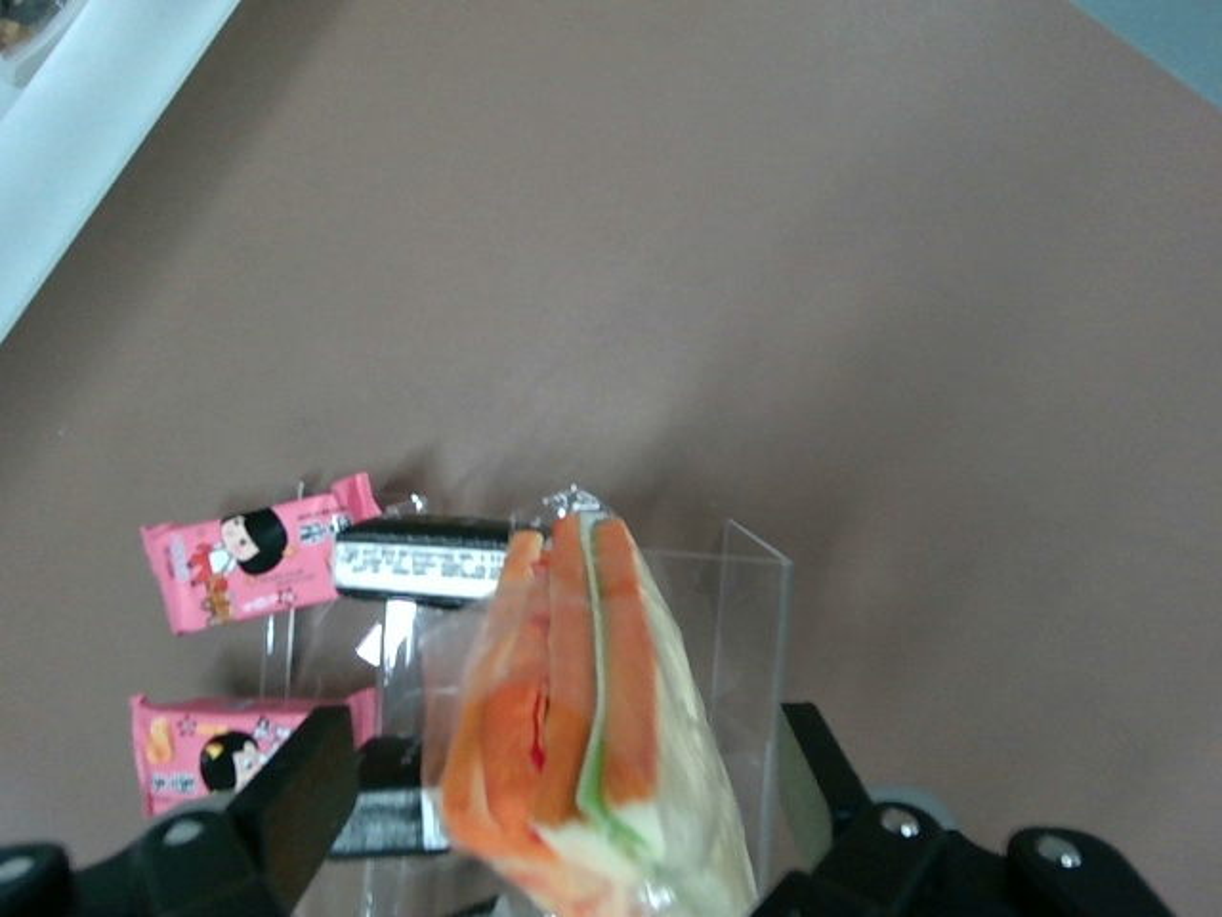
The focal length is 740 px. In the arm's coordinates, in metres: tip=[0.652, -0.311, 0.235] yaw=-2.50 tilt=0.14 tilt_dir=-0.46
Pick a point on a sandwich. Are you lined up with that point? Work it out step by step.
Sandwich: pixel (575, 707)
Where the gripper would land: (575, 706)
Gap right in the picture ~ -0.001 m
Gap up in the picture ~ -0.001 m
Picture right, in the arm's axes = (cos(yaw), sin(yaw)) = (cos(-2.50), sin(-2.50)) = (-0.801, -0.598)
Picture up, in the arm's axes = (-sin(yaw), cos(yaw)) = (0.598, -0.801)
Move = gap right * picture right + gap up * picture up = -0.001 * (-0.801, -0.598) + (-0.001) * (0.598, -0.801) = (0.000, 0.001) m
Target = tip + move = (0.652, -0.311) + (0.000, 0.001) = (0.652, -0.310) m
Length of the move = sqrt(0.000**2 + 0.001**2) = 0.001 m
Lined up (within 0.02 m)? 0.001 < 0.02, so yes
